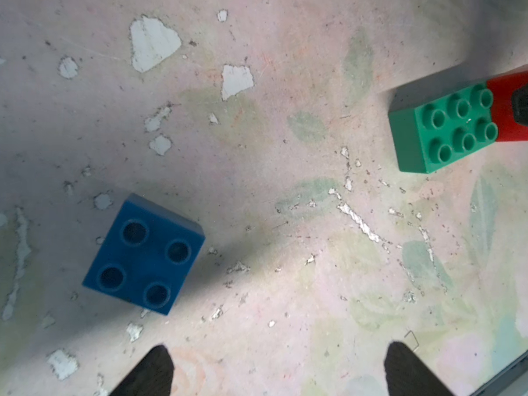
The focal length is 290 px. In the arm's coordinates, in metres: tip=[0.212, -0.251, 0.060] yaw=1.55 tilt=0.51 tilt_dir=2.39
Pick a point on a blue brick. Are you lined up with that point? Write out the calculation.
Blue brick: pixel (151, 246)
Going straight down, the gripper lands at: (243, 285)
Gap right in the image ≈ -0.038 m
Gap up in the image ≈ 0.027 m
Image right, in the arm's axes = (cos(yaw), sin(yaw)) = (cos(1.55), sin(1.55)) = (0.021, 1.000)
Image up, in the arm's axes = (-sin(yaw), cos(yaw)) = (-1.000, 0.021)
Move = gap right × image right + gap up × image up = -0.038 × (0.021, 1.000) + 0.027 × (-1.000, 0.021) = (-0.028, -0.037) m
Goal = tip + move = (0.212, -0.251) + (-0.028, -0.037) = (0.184, -0.288) m
Length of the move = √((-0.028)² + (-0.037)²) = 0.046 m
Lined up (within 0.02 m)? 0.046 ≥ 0.02, so no
